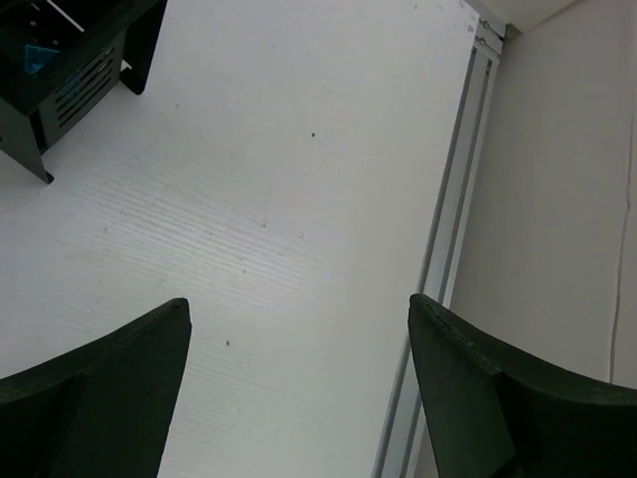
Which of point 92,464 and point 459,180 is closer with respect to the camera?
point 92,464

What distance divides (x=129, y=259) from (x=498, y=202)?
0.418 meters

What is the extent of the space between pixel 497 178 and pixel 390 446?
34.0cm

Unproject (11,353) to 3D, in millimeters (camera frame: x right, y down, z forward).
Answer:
(-208, 77, 293)

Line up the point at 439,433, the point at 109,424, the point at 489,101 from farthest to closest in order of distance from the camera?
the point at 489,101, the point at 439,433, the point at 109,424

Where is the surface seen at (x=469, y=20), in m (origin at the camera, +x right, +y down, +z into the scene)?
(0.194, -0.280, 0.571)

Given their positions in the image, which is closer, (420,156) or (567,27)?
(420,156)

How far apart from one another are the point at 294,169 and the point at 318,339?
159mm

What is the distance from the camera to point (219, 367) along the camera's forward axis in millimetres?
357

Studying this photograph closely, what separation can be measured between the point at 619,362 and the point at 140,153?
1.375 ft

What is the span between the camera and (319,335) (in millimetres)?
403

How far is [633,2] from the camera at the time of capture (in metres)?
0.491

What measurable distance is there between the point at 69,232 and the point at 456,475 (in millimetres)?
313

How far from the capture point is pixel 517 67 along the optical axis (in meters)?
0.609

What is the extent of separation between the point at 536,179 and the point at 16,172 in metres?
0.502

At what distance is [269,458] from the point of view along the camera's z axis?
1.194 ft

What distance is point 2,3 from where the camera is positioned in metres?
0.171

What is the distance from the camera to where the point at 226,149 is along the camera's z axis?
0.388 metres

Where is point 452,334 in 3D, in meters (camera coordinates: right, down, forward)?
(0.032, 0.023, 0.104)

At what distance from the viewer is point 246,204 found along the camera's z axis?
389mm

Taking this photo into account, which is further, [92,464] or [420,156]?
[420,156]

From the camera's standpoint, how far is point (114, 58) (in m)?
0.286

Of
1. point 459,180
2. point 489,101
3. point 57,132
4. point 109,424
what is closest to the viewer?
point 109,424
